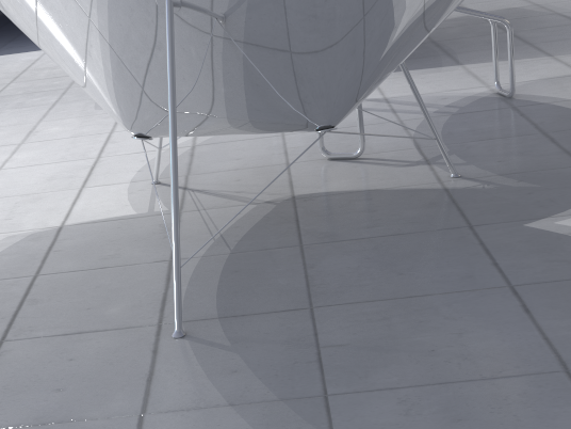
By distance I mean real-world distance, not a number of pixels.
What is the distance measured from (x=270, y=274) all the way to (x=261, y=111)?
27 centimetres

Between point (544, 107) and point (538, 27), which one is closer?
point (544, 107)

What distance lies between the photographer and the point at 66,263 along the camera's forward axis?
1702 millimetres

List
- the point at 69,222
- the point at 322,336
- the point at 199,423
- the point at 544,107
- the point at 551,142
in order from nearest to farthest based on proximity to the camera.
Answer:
the point at 199,423
the point at 322,336
the point at 69,222
the point at 551,142
the point at 544,107

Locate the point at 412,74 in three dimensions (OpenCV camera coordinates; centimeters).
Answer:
(38, -42, 286)

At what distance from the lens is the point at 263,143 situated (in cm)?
231

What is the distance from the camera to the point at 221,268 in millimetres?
1603

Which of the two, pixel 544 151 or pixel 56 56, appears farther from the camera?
pixel 544 151

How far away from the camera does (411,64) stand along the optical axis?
2990mm

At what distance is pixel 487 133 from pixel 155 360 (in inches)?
44.6

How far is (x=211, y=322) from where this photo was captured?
1413 mm

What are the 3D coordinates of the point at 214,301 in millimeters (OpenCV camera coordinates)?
(-111, 135, 1482)

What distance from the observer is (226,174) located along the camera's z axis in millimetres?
2105

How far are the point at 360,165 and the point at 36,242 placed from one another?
71 centimetres

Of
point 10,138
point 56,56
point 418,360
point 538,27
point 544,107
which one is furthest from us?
point 538,27

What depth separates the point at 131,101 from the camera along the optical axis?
5.16ft

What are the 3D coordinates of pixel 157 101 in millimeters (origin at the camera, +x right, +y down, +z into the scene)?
(-213, -186, 1549)

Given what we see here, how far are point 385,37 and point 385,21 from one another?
0.03 metres

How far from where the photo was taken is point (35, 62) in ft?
13.0

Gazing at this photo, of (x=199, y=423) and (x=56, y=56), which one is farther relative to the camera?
(x=56, y=56)

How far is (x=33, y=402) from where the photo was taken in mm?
1243

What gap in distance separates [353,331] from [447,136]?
0.96 metres

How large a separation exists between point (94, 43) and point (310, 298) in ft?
1.73
